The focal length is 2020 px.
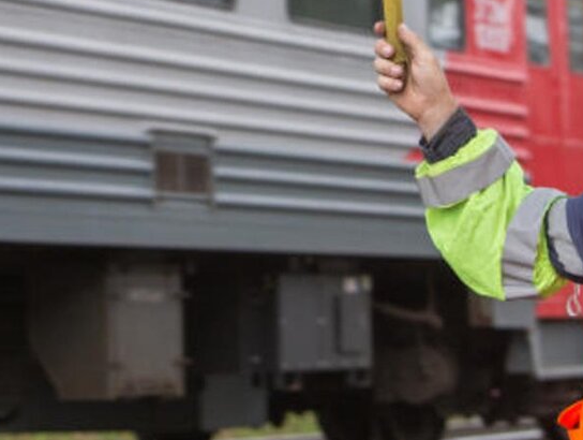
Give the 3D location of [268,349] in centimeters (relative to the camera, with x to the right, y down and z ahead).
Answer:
(-11, 59, 931)

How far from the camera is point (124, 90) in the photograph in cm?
799

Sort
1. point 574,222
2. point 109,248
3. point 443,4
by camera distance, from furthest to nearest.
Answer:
point 443,4 > point 109,248 > point 574,222

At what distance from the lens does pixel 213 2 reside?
8.57 metres

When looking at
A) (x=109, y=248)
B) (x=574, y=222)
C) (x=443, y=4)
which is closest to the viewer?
(x=574, y=222)

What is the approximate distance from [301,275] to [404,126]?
891 mm

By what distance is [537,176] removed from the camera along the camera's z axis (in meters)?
10.6

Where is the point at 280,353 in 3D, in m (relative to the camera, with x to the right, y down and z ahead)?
(-0.05, 0.60, 9.18)

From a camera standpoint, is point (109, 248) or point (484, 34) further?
point (484, 34)

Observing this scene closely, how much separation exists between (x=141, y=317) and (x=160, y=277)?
20cm

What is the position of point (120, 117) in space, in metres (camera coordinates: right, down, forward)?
(-0.67, -0.40, 7.94)

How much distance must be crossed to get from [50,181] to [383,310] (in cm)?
299

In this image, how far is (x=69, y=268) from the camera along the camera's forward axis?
27.4 feet

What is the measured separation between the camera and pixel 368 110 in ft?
30.7

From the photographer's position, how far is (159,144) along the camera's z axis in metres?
8.13

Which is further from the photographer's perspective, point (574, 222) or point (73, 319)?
point (73, 319)

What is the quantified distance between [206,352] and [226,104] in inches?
56.4

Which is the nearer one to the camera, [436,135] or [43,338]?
[436,135]

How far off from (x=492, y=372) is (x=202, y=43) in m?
3.38

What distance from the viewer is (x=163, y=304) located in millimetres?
8445

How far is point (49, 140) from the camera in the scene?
7612mm

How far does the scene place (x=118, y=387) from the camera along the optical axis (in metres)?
8.14

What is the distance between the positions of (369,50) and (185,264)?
4.68 feet
